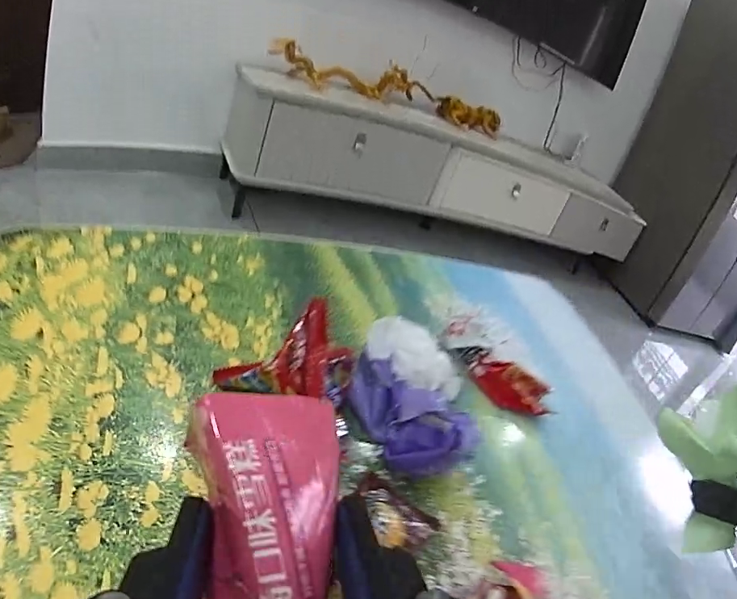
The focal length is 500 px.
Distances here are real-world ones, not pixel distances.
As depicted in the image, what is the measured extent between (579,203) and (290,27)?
1.263 m

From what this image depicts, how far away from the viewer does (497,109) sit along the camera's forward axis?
71.75 inches

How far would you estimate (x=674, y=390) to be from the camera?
5.568 ft

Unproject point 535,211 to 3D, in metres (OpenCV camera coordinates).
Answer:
(0.649, -0.352, 1.824)

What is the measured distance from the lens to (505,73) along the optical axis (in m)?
1.735

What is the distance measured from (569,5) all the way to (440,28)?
0.558 meters

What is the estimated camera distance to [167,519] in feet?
0.630

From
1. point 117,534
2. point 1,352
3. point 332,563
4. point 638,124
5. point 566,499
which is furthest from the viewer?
point 638,124

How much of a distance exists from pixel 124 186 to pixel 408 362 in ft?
4.567

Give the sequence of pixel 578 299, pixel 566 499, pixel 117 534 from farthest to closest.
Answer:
pixel 578 299 → pixel 566 499 → pixel 117 534

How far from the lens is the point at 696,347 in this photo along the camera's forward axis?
2.249 m

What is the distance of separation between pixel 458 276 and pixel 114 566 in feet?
1.304

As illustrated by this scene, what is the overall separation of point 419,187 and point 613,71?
3.692ft

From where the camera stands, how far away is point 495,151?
1596mm

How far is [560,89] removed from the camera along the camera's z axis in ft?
6.073

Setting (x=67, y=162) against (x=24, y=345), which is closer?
(x=24, y=345)

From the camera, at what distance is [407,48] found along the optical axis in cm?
155.5

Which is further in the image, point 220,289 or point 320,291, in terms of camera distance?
point 320,291

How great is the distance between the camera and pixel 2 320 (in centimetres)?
24.3

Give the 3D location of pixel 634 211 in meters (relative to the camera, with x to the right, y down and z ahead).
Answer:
(1.321, -0.470, 2.173)

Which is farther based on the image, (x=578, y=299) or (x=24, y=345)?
(x=578, y=299)

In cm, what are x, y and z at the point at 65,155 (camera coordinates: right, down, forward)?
(-94.4, -51.1, 135.0)

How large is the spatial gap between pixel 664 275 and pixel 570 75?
0.960 meters
